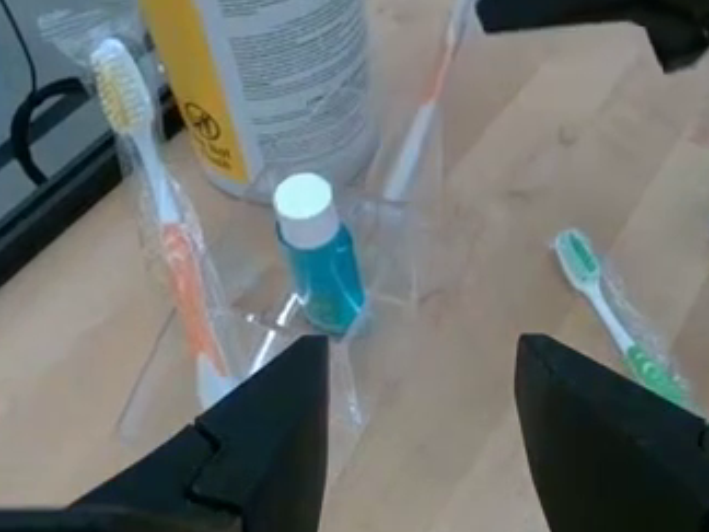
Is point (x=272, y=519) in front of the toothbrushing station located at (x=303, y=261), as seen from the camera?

yes

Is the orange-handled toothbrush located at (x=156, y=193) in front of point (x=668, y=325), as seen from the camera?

yes

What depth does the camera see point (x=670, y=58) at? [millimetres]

approx. 297 millimetres

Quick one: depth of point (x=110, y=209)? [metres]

approx. 0.402 metres

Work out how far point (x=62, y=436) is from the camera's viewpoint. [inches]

approx. 12.9 inches

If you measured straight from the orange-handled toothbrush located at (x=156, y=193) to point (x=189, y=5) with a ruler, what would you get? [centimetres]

approx. 9.1 centimetres

